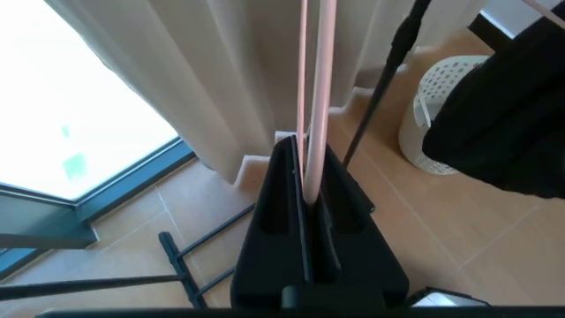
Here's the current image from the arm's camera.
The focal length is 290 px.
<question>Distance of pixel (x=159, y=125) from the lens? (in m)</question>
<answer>1.117</answer>
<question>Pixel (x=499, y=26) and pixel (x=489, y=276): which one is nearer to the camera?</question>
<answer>pixel (x=489, y=276)</answer>
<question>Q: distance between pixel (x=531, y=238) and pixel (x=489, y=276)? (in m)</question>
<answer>0.229</answer>
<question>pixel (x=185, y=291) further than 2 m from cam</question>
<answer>nope</answer>
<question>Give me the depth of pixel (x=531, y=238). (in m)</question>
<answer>1.096</answer>
